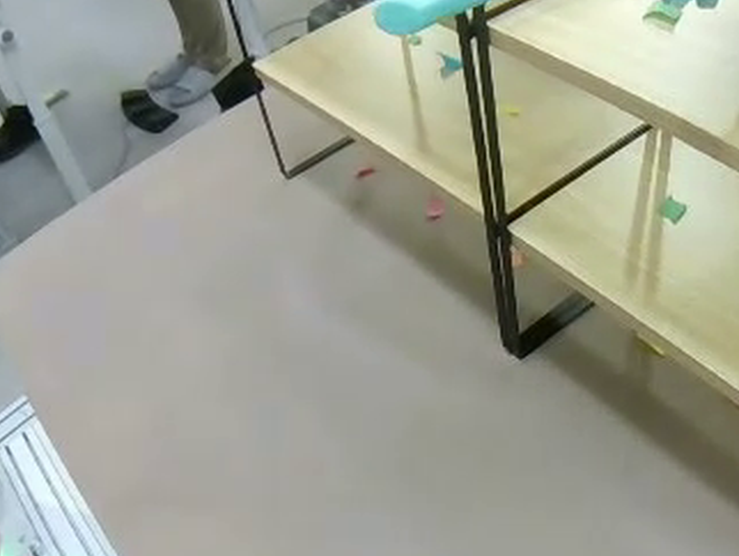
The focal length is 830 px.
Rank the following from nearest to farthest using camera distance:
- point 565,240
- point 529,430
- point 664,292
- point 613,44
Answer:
point 613,44 < point 664,292 < point 565,240 < point 529,430

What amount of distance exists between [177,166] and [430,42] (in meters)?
0.40

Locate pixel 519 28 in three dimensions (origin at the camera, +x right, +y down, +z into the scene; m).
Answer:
(0.090, -0.159, 0.504)

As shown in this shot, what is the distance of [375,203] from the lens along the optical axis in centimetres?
95.1

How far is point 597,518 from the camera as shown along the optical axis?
2.040 ft

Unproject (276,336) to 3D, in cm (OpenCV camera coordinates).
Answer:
(-9.5, 5.8, 83.8)

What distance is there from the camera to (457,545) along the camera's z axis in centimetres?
63.5

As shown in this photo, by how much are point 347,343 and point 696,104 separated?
46.5 cm

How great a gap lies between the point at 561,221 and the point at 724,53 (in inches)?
8.48

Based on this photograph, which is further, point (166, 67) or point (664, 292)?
point (166, 67)

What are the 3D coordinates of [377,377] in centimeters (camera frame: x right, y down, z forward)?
(0.7, 9.3, 77.2)

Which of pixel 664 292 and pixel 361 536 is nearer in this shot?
pixel 664 292

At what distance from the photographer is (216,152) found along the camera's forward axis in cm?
109.4

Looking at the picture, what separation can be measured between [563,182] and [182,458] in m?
0.43

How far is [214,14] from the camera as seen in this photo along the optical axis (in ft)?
8.79

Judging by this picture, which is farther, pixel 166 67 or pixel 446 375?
pixel 166 67

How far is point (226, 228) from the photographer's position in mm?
979

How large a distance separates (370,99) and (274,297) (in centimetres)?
22.9

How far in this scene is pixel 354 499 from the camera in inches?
27.02

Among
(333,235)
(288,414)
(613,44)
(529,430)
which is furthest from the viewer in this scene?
(333,235)

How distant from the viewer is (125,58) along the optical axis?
3449mm

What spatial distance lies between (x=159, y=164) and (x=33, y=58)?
3.07 meters

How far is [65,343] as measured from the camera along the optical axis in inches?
35.65
